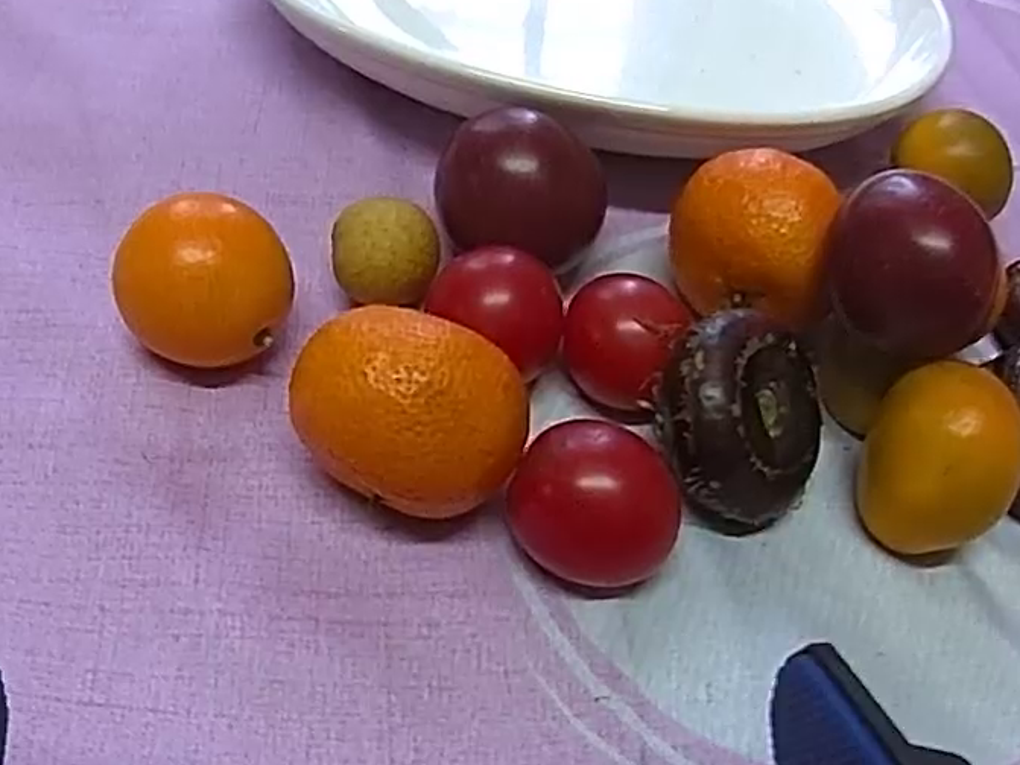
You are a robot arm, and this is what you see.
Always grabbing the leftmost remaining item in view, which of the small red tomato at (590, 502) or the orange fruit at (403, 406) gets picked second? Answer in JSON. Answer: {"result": "the small red tomato"}
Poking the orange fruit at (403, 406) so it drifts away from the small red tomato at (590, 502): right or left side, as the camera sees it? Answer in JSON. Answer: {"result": "right"}
